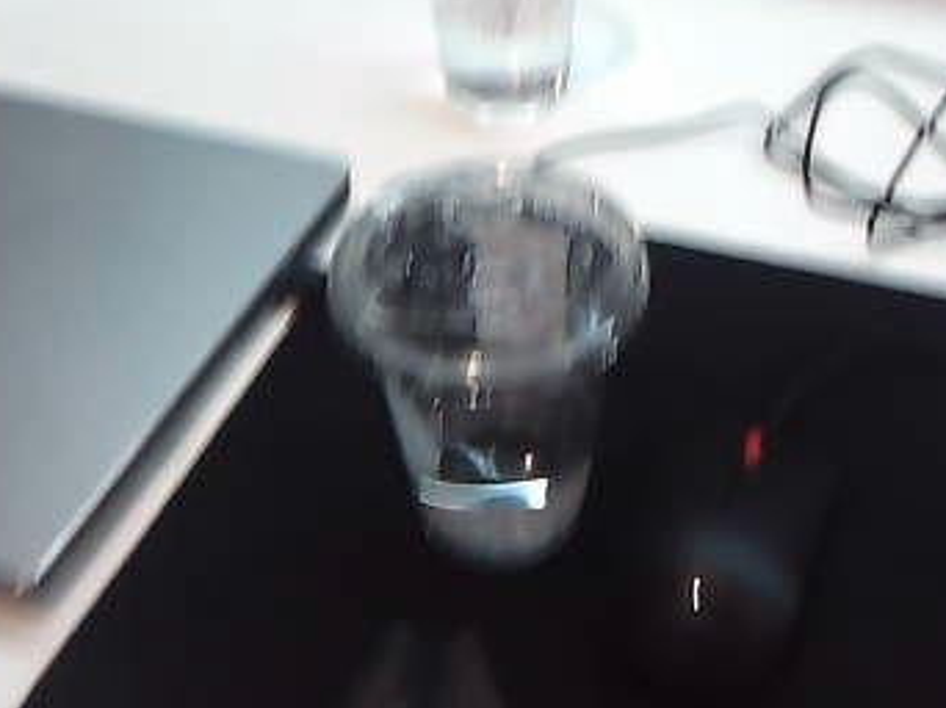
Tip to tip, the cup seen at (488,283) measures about 116 millimeters.
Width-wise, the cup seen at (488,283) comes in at 82 millimeters.
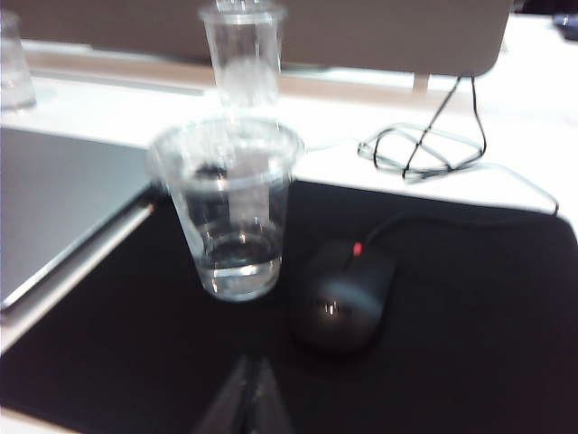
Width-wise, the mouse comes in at 57 millimeters.
